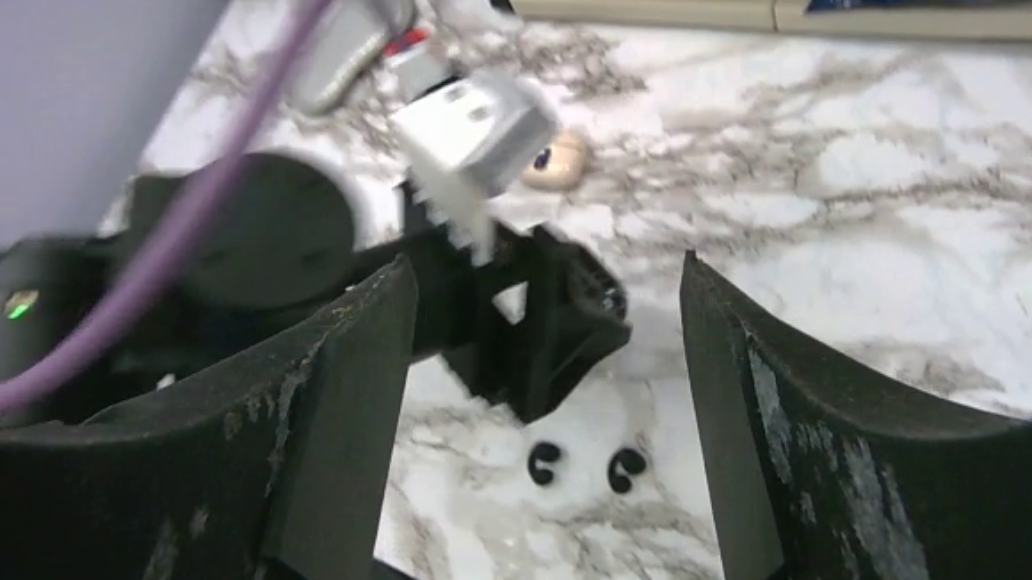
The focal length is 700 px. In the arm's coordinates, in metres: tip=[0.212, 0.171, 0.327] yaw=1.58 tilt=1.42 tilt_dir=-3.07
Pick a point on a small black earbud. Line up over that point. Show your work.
Small black earbud: at (627, 465)
Going straight down, the gripper lands at: (760, 478)
Error right in the picture ≈ -0.078 m
Error up in the picture ≈ 0.012 m
Picture right, in the arm's axes = (cos(yaw), sin(yaw)) = (cos(1.58), sin(1.58)) = (-0.009, 1.000)
Picture up, in the arm's axes = (-sin(yaw), cos(yaw)) = (-1.000, -0.009)
Move = error right × picture right + error up × picture up = -0.078 × (-0.009, 1.000) + 0.012 × (-1.000, -0.009) = (-0.011, -0.078) m
New position = tip + move = (0.212, 0.171) + (-0.011, -0.078) = (0.201, 0.093) m
Distance to move = √((-0.011)² + (-0.078)²) = 0.079 m
Lined up already (within 0.02 m)? 0.079 ≥ 0.02, so no
